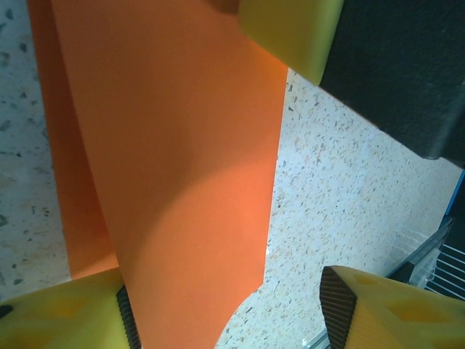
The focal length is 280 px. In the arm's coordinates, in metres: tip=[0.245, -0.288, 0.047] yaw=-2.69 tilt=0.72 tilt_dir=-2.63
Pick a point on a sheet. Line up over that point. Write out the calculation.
Sheet: pixel (174, 167)
Spot straight below the gripper: (180, 230)
Offset right in the picture ≈ 0.001 m
Offset up in the picture ≈ 0.027 m
Picture right, in the arm's axes = (cos(yaw), sin(yaw)) = (cos(-2.69), sin(-2.69)) = (-0.900, -0.436)
Picture up, in the arm's axes = (-sin(yaw), cos(yaw)) = (0.436, -0.900)
Move = offset right × picture right + offset up × picture up = 0.001 × (-0.900, -0.436) + 0.027 × (0.436, -0.900) = (0.011, -0.025) m
New position = tip + move = (0.245, -0.288) + (0.011, -0.025) = (0.256, -0.313) m
Length of the move = √(0.011² + (-0.025)²) = 0.027 m
Lined up before the move (within 0.02 m)? 0.027 ≥ 0.02, so no
